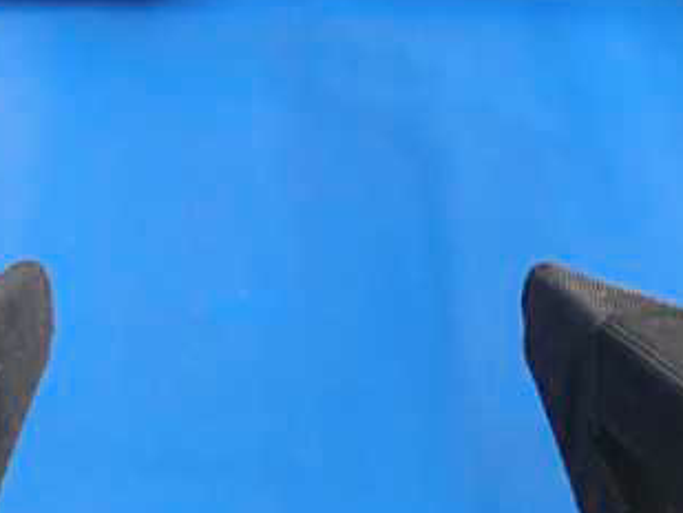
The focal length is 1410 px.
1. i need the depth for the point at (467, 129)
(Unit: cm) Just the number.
57.8
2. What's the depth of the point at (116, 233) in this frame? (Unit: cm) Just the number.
51.9
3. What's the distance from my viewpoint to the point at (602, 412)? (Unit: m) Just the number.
0.139
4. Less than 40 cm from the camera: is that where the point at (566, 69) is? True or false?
false
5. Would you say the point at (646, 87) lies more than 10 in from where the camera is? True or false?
true
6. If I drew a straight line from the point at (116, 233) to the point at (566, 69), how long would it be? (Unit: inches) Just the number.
8.5
